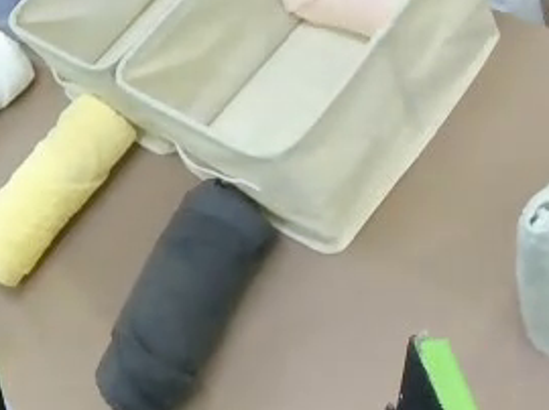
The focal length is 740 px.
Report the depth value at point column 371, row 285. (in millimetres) 605mm
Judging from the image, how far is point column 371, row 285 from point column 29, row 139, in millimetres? 477mm
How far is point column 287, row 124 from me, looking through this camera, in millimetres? 718mm
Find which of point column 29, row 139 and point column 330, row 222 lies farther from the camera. Point column 29, row 139
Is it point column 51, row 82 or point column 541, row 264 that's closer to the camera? Point column 541, row 264
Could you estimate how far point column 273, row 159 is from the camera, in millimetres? 525mm
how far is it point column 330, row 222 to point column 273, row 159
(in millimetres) 100mm
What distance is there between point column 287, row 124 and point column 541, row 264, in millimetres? 368mm
